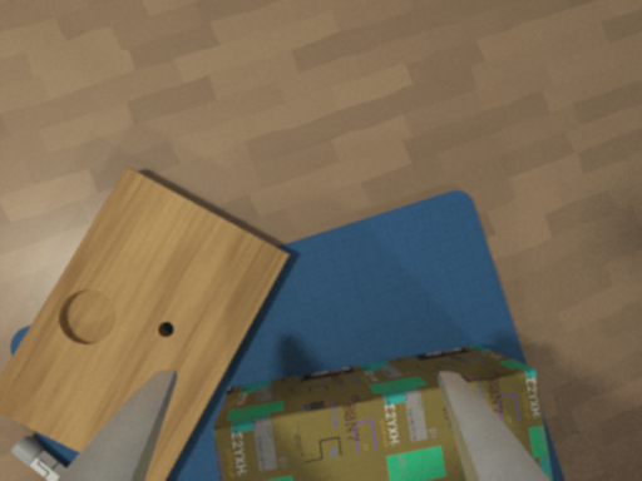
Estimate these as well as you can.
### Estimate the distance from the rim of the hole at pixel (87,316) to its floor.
0.5 centimetres

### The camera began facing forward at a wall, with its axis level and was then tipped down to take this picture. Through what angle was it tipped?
84°

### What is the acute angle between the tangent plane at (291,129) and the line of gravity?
90°

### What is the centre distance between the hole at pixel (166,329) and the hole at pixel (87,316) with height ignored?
3.8 centimetres

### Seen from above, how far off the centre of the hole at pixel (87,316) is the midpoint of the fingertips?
10.4 centimetres

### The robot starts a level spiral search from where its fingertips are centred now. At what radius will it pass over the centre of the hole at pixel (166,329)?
6.6 centimetres

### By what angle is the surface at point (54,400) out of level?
0°

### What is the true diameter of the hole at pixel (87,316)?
2.6 centimetres

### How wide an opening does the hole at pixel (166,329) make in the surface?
0.8 centimetres

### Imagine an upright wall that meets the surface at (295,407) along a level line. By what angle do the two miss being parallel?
1°

